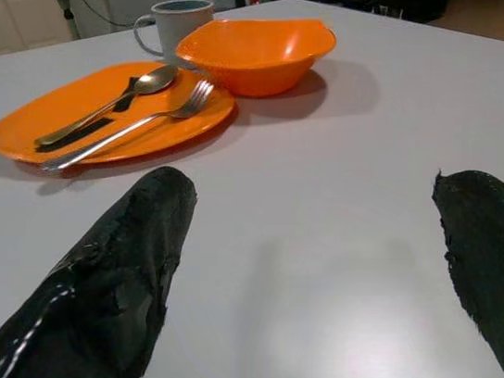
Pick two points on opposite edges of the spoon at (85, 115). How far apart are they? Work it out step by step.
Physical size ≈ 17.3 cm
Edges: (34, 141), (177, 70)
Apparent size = √((177 - 34)² + (141 - 70)²) = 160 px
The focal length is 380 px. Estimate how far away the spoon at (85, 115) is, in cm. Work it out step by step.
Distance from the camera = focal length × physical size / apparent size = 380 × 17.3 / 160 = 41.1 cm
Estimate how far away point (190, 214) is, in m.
0.099
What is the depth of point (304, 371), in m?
0.176
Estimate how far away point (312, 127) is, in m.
0.374
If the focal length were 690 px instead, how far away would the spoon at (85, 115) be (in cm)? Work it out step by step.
Distance from the camera = focal length × physical size / apparent size = 690 × 17.3 / 160 = 74.6 cm
